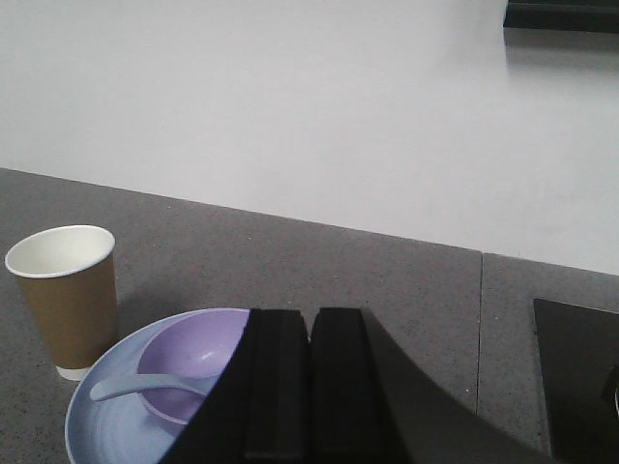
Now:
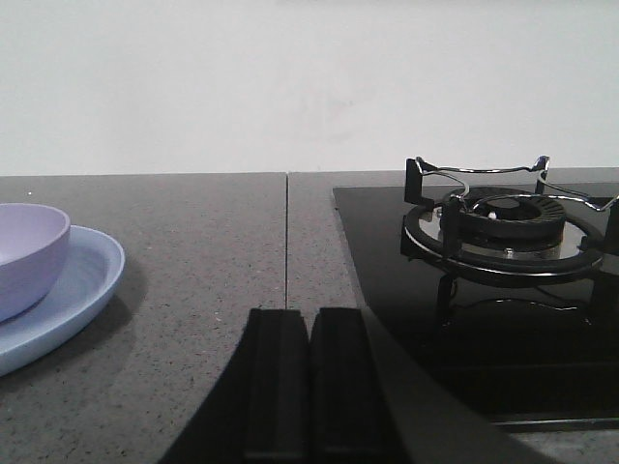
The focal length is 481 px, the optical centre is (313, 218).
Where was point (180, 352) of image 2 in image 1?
out of view
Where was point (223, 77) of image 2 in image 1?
[435, 155]
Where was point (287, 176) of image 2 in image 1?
[483, 261]
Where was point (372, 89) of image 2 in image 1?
[601, 188]
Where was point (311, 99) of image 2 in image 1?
[526, 187]
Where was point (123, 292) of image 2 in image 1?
hidden
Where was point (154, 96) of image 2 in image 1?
[364, 162]
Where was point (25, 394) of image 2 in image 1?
out of view
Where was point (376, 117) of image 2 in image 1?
[599, 216]
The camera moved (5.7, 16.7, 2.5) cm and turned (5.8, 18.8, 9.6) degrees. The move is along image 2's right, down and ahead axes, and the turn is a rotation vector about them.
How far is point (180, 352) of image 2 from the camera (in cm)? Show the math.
Same point in image 1: out of view, so can't triangulate
Depth ≈ 30.3 cm
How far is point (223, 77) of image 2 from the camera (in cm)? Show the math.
Same point in image 1: (435, 155)
Lens distortion: small
With the camera's turn undone = (435, 155) rotated by (-5.8, -18.8, -9.6) degrees = (267, 199)
Disparity in y = 199 - 77 = 122 px
Pixels from centre = 199 - 218 = -19 px
Depth = (focal length · move down - pixels from centre · move ahead) / disparity = (481 · 16.7 - (-19) · 2.5) / 122 = (8032.7 - (-47.5)) / 122 = 8080.2 / 122 = 66.2 cm
